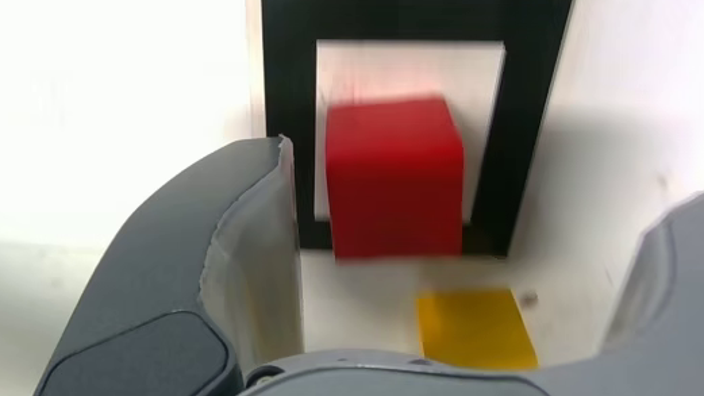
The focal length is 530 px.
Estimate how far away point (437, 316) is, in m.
0.220
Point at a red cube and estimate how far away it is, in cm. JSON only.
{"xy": [392, 153], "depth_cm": 15.0}
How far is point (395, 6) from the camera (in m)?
0.166
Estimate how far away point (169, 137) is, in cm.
19.7
